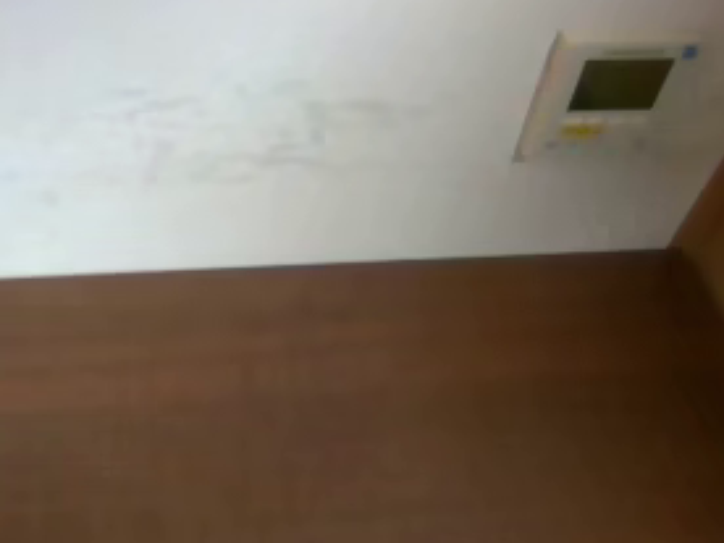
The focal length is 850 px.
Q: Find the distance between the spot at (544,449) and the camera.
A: 29.3 in.
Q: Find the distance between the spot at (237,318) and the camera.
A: 31.3 in.
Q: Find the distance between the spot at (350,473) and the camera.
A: 27.5 in.
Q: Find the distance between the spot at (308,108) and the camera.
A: 28.0 in.
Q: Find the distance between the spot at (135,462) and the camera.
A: 26.6 in.
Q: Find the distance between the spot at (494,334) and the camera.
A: 32.6 in.
